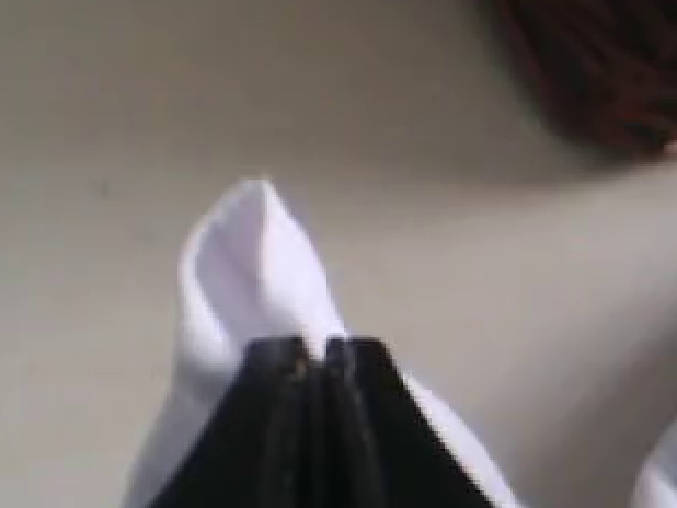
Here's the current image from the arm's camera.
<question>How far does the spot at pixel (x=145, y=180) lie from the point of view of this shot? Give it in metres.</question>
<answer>The camera is 0.279 metres from the spot at pixel (x=145, y=180).</answer>
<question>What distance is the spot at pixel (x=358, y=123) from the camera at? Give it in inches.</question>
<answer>About 12.0 inches from the camera.</answer>
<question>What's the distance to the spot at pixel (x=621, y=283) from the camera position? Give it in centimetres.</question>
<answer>The depth is 30.4 centimetres.</answer>
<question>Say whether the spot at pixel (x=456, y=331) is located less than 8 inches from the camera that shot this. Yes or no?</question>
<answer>no</answer>
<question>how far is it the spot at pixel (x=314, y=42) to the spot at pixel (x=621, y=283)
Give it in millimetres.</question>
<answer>That's roughly 111 millimetres.</answer>
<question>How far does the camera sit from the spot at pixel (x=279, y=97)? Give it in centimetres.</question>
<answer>It's 30.3 centimetres away.</answer>
